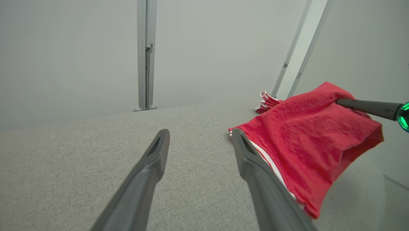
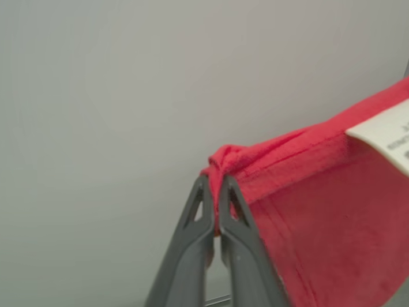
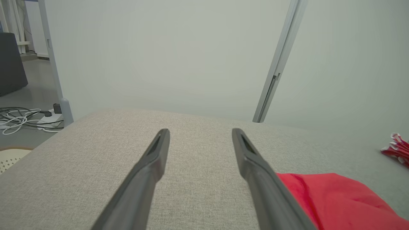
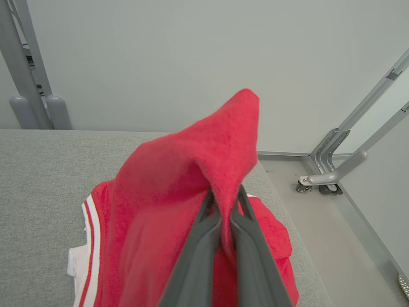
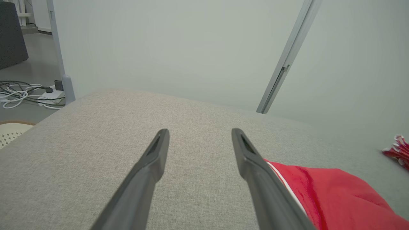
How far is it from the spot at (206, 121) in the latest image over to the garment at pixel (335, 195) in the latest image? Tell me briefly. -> ~26.5cm
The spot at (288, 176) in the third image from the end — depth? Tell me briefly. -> Somewhere near 25.9cm.
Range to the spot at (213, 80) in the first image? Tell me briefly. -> Looks like 85.8cm.
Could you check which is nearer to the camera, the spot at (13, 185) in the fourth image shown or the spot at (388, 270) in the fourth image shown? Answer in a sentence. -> I'd say the spot at (13, 185) in the fourth image shown.
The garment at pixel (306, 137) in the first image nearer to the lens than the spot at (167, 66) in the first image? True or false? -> True.
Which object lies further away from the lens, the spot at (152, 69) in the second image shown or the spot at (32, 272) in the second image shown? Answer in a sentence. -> The spot at (32, 272) in the second image shown is farther.
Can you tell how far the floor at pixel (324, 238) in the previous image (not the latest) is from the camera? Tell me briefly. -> About 74.5cm.
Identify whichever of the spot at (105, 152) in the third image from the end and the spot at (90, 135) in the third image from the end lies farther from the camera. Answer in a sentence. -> I think the spot at (90, 135) in the third image from the end.
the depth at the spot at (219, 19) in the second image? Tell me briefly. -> Roughly 28.6cm from the viewpoint.
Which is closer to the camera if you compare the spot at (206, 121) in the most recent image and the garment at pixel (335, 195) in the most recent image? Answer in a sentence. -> The garment at pixel (335, 195) in the most recent image sits closer.
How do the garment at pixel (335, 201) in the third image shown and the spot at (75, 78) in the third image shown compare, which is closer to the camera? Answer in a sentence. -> The garment at pixel (335, 201) in the third image shown is closer to the camera.
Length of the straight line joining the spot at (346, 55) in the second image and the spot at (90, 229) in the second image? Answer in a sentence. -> It comes to 40.1cm.
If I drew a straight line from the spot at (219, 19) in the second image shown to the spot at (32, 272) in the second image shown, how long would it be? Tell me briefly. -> Looks like 41.4cm.
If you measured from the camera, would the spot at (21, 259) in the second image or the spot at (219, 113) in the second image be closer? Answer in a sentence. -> The spot at (219, 113) in the second image is nearer the lens.
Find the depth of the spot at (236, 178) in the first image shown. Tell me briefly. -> 24.3cm or so.
